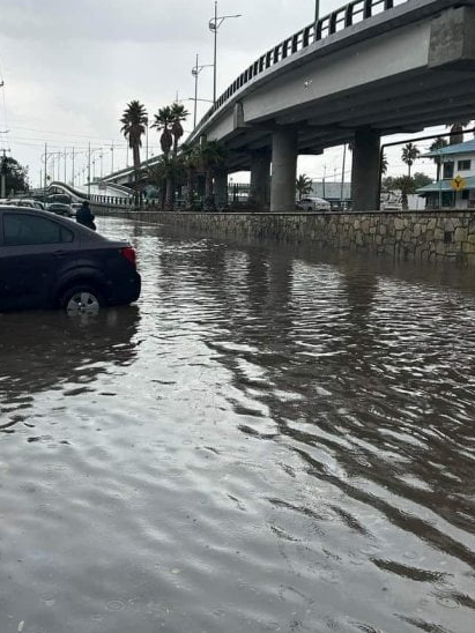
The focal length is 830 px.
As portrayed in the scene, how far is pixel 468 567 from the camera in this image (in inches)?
154

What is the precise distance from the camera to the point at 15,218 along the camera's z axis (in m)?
10.3

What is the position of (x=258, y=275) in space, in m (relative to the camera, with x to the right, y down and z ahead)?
(0.48, -0.97, 19.43)

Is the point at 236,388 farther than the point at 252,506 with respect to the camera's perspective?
Yes

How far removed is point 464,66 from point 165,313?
16.0m

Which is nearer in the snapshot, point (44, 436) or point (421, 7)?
point (44, 436)

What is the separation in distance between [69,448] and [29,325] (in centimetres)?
517

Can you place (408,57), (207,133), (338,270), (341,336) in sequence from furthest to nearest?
(207,133) > (408,57) > (338,270) > (341,336)

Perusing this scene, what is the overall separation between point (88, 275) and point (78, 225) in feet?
2.18

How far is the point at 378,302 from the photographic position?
46.4ft

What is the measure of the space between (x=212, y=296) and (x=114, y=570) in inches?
431

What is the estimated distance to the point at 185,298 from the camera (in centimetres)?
1401

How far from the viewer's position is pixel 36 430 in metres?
5.74

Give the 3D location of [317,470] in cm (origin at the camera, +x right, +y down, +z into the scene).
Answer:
(48, 93, 512)

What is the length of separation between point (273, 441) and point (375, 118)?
36.9m

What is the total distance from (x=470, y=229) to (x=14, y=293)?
1554 cm

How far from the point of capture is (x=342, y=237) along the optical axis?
30.4 meters

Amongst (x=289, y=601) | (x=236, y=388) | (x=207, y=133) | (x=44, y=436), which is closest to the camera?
(x=289, y=601)

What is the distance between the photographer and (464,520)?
14.7ft

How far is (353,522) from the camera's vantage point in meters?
4.35

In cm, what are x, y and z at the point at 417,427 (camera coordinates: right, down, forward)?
(130, 80, 618)

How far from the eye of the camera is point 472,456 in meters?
5.56

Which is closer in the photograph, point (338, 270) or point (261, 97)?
point (338, 270)
